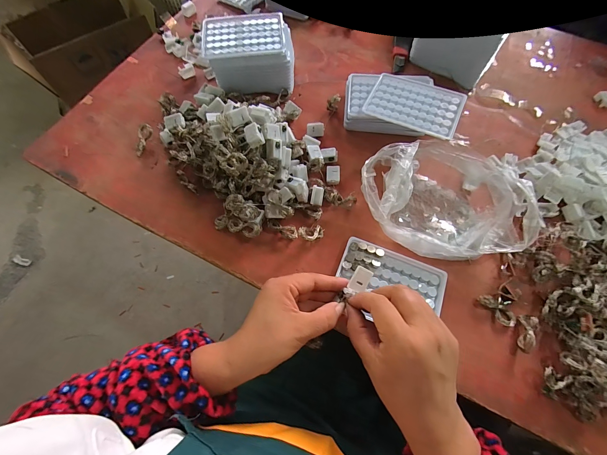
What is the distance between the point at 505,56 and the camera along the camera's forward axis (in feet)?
1.76

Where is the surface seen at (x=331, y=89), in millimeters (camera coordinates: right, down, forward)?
(49, -244, 495)

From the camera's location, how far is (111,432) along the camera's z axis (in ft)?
0.71

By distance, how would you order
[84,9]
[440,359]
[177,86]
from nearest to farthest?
[440,359]
[177,86]
[84,9]

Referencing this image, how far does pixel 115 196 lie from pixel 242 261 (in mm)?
219

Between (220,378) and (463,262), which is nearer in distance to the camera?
(220,378)

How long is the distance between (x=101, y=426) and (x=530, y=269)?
489mm

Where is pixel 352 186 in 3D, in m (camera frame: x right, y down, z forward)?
(0.072, -0.061, 0.414)

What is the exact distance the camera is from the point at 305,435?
255mm

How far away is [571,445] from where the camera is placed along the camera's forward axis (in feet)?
0.98

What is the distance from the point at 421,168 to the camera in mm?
432

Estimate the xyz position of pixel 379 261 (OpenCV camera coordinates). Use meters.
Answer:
(0.097, 0.044, 0.359)

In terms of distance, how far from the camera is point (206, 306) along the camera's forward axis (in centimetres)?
85.4

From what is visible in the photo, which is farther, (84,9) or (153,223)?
(84,9)

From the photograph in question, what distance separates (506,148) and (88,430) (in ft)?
1.99

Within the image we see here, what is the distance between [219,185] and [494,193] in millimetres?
374

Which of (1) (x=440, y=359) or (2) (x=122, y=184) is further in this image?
(2) (x=122, y=184)

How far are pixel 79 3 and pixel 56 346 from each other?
3.843ft

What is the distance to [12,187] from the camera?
0.98 meters

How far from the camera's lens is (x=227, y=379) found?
241 mm

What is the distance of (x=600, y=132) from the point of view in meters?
0.45

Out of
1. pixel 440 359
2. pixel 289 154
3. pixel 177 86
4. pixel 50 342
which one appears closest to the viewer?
pixel 440 359

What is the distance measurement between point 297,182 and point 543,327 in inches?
13.83
